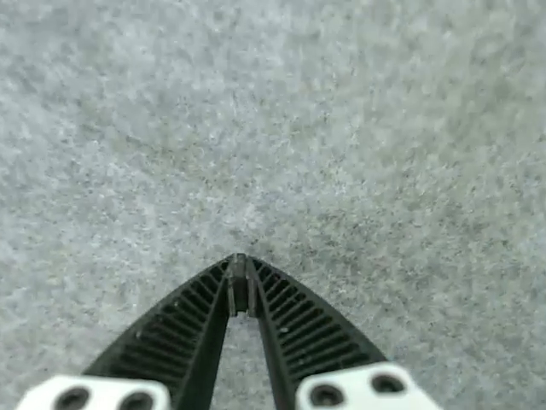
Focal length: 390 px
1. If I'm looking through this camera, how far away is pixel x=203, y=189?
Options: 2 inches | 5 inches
5 inches
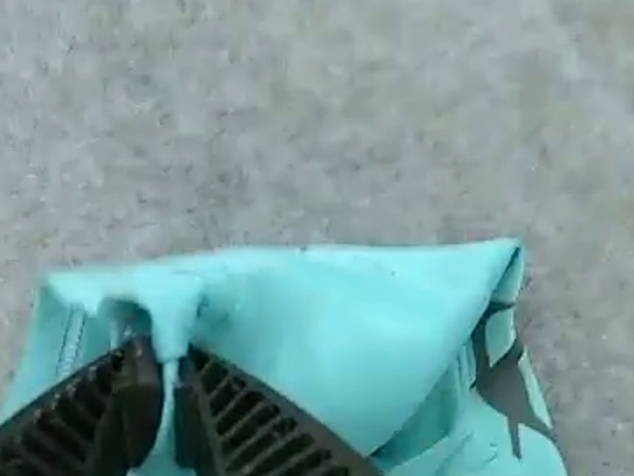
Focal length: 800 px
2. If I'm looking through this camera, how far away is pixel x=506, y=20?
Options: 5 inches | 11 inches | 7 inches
11 inches
